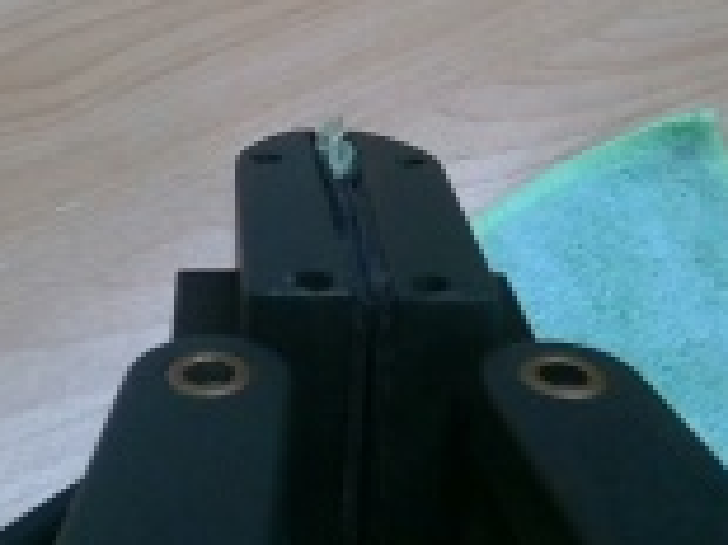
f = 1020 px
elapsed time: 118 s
- is the surface at column 486, row 180 more distant from the lens than the surface at column 35, row 368
Return a boolean.
- True
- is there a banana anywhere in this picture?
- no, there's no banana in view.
- Between the surface at column 659, row 326 and the towel at column 702, row 307, how far is it?
- The real-world distance between the towel at column 702, row 307 and the surface at column 659, row 326 is approximately 1.3 cm.
- In terms of distance from the camera, by what margin does the surface at column 659, row 326 exceed the surface at column 641, row 509?
- From the viewpoint, the surface at column 659, row 326 is farther than the surface at column 641, row 509 by approximately 16.9 cm.
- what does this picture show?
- a black gripper with a small pale green bit at its tip, over a light wood-grain surface with a teal cloth on the right.
- Guess how far the towel at column 702, row 307 is from the lens.
- The towel at column 702, row 307 has a depth from the camera of 24.0 cm.
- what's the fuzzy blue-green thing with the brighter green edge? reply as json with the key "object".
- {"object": "cloth"}
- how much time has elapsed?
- 118 s
